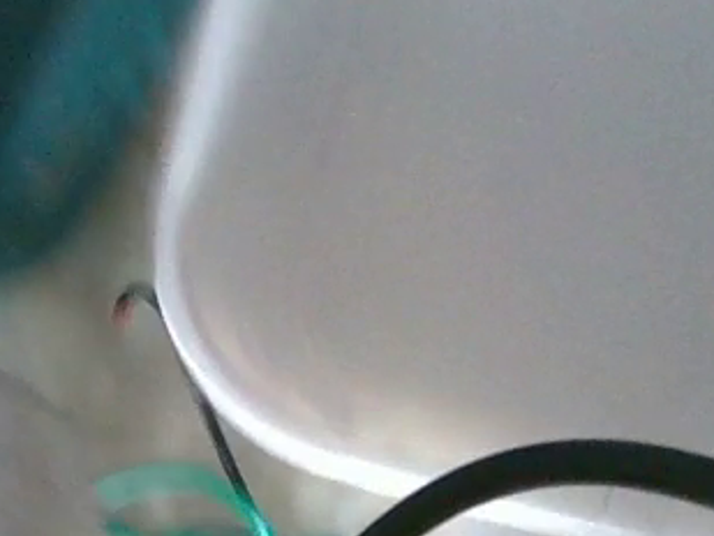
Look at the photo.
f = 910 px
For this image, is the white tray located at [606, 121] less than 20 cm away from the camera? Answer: no
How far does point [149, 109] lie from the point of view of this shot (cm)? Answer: 26.1 cm
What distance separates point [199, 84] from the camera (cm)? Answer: 18.6 cm
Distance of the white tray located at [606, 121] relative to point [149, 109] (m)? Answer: 0.123 m
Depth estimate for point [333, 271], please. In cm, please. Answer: 23.7 cm
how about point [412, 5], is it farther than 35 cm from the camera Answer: no
